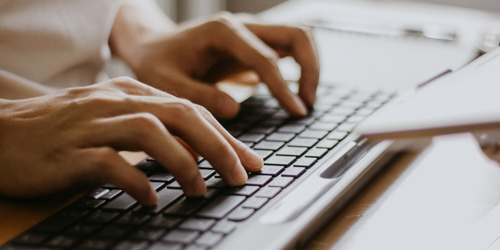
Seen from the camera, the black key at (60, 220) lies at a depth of 399 mm.
